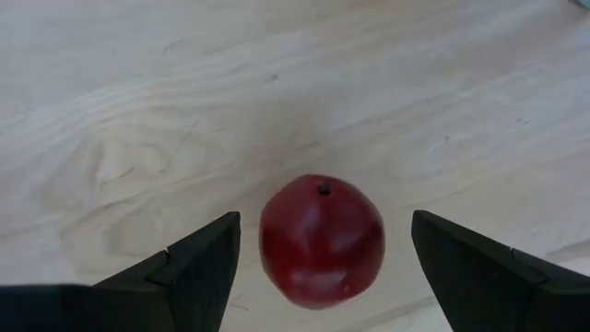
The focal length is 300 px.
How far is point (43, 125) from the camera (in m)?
0.122
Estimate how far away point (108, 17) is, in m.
0.118
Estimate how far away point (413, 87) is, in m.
0.135
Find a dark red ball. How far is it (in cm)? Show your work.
Location: (321, 241)
Edges: (322, 175), (322, 308)
Apparent size = 308 − 175 = 133 px
Actual size ≈ 4.5 cm
Depth = focal length × actual size / apparent size = 300 × 4.5 / 133 = 10.2 cm
